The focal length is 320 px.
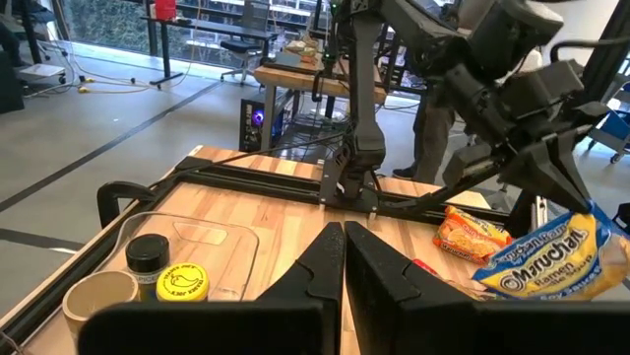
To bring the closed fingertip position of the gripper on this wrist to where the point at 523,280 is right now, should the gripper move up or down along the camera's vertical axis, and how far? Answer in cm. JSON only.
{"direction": "down", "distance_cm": 8.2}

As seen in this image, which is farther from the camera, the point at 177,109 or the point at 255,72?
the point at 177,109

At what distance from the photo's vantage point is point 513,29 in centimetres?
32.0

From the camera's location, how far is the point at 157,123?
3.05 metres

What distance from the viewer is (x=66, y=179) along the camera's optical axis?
2081 millimetres

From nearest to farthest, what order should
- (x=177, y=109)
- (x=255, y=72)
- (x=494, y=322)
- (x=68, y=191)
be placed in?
(x=494, y=322)
(x=255, y=72)
(x=68, y=191)
(x=177, y=109)

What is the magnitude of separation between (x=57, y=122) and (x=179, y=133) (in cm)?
103.7

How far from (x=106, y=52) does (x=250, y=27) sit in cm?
228.2

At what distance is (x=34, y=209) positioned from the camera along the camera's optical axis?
70.72 inches

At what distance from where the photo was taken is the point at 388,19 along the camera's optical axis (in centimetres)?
50.6

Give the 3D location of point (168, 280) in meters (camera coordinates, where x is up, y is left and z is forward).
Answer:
(-0.098, 0.145, 0.311)

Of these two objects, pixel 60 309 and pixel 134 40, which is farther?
pixel 134 40

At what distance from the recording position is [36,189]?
194.7cm

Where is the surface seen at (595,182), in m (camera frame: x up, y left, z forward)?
(-0.022, -2.756, 3.124)

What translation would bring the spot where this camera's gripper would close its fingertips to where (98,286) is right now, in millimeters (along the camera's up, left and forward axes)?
(-80, 216, 188)

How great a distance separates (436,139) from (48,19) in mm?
4666

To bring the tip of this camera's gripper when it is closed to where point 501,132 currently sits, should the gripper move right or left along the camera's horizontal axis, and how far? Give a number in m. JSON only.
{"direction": "right", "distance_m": 0.184}

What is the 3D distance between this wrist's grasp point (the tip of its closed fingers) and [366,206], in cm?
56.1

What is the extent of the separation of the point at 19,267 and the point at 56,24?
424.5 cm

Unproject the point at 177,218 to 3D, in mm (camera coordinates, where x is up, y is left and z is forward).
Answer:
(-68, 252, 575)

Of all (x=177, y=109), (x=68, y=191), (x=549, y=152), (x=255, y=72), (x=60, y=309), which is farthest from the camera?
(x=177, y=109)

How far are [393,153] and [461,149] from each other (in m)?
2.81

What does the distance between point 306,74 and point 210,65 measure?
3316mm

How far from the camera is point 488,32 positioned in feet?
1.11

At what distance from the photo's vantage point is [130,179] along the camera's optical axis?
2.19 meters

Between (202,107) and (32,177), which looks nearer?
(32,177)

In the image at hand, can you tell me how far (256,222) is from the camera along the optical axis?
60.1cm
